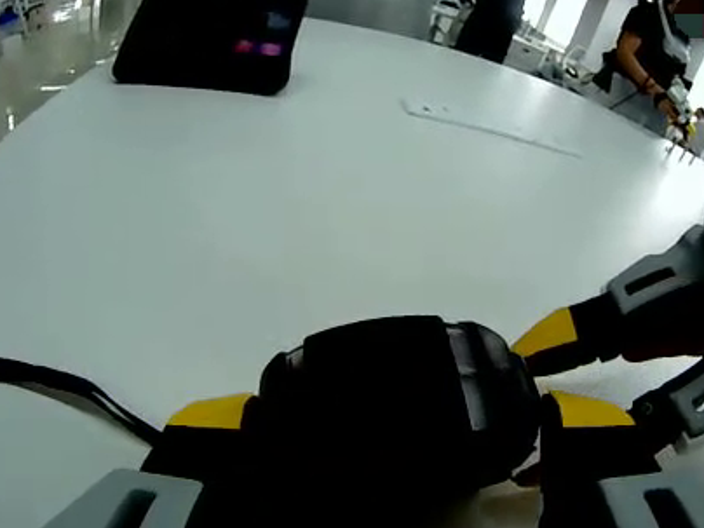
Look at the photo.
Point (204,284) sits 198 mm from the camera.
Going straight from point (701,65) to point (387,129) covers 6069 mm.
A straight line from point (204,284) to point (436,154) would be 274 mm long.
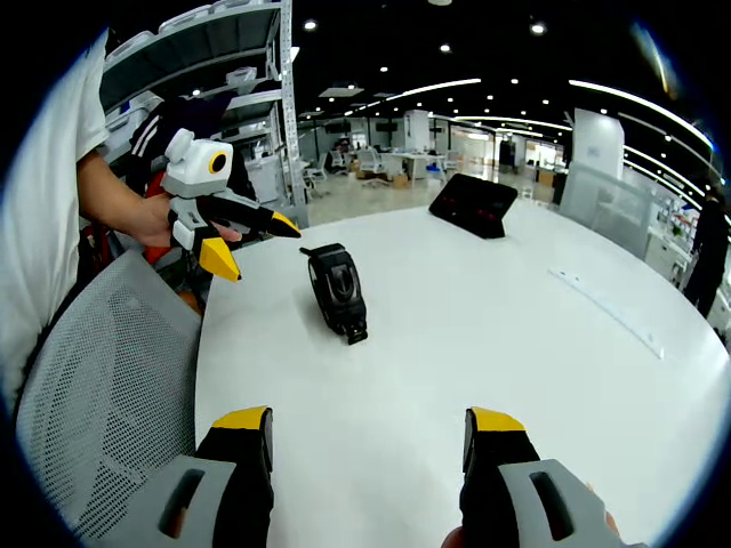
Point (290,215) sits 1037 mm from the camera.
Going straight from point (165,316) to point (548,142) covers 6856 mm.
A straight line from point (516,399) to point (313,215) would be 2999 mm long.
